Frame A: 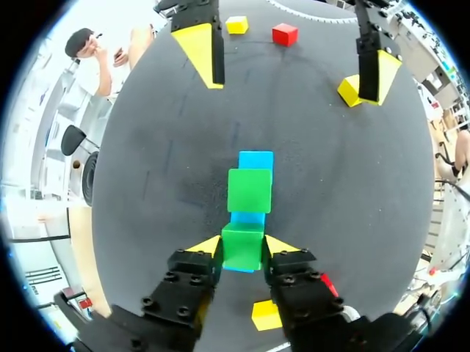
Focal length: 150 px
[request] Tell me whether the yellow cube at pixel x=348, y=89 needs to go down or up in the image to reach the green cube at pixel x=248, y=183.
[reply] down
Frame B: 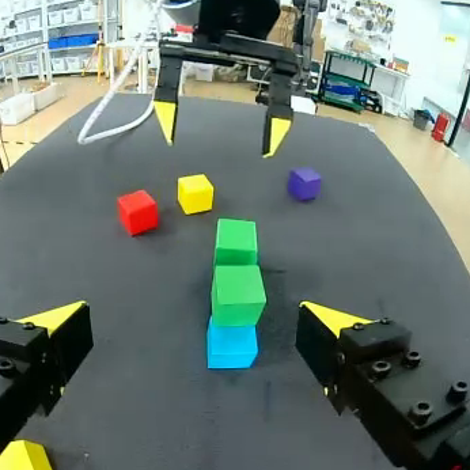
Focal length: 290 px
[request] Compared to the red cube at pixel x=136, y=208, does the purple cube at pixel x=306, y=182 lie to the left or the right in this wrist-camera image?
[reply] right
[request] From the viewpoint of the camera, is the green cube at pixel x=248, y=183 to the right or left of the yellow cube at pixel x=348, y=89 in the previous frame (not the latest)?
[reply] left
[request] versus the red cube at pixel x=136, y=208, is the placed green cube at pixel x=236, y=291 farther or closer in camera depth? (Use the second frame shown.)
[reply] closer
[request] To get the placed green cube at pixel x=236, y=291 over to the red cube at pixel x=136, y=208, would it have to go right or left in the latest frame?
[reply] left
